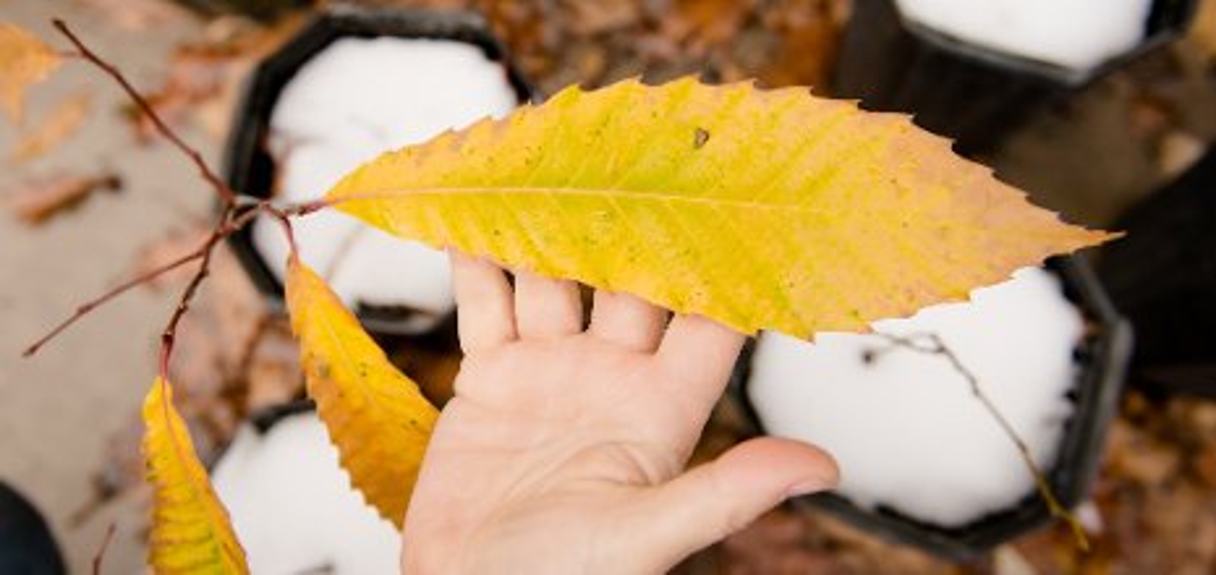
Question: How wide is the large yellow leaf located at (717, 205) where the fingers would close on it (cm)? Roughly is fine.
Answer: about 6 cm

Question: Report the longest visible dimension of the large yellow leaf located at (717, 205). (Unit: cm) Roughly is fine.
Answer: about 20 cm

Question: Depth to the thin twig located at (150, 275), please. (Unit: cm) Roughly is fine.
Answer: about 42 cm

